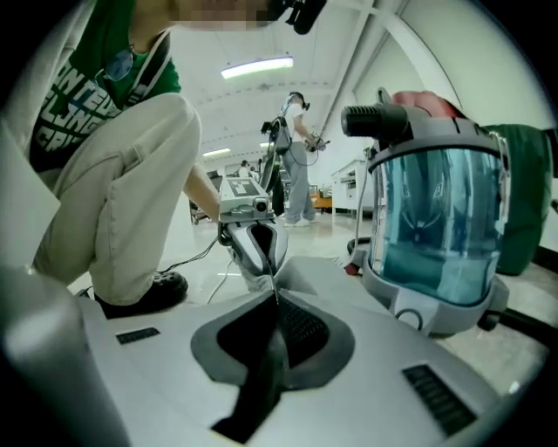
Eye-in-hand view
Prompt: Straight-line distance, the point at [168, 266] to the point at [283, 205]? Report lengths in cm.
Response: Around 224.8 cm.

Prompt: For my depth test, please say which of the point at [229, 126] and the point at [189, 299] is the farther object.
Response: Probably the point at [229, 126].

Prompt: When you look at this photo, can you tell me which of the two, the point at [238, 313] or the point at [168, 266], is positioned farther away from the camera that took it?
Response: The farther one is the point at [168, 266].

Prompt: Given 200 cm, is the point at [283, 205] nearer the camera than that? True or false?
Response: false

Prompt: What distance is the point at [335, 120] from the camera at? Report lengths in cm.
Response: Roughly 259.6 cm from the viewpoint.

